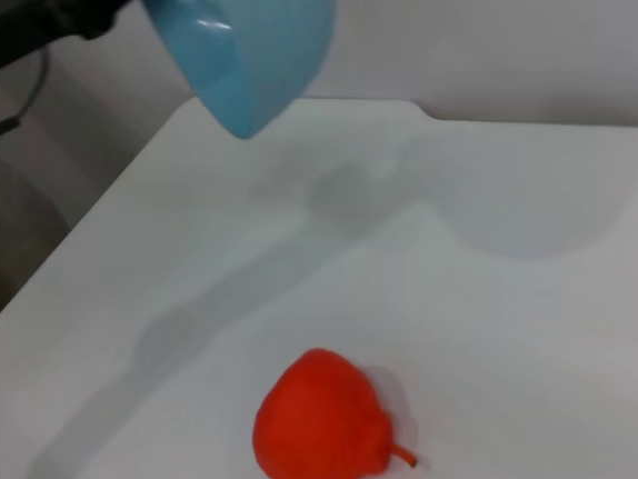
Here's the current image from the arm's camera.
1. The surface at (371, 352) nearer to the lens than the surface at (285, 146)?
yes
2. Between the surface at (571, 291) and the surface at (159, 289), what's closest to the camera? Answer in a sentence.
The surface at (571, 291) sits closer.
3. Which one is more distant from the lens: the surface at (21, 325) or the surface at (143, 369)? Answer in a sentence.
It would be the surface at (21, 325).
4. Estimate the camera's range to the surface at (158, 229). (Unit: cm) Answer in a sentence.
It's 71.2 cm away.
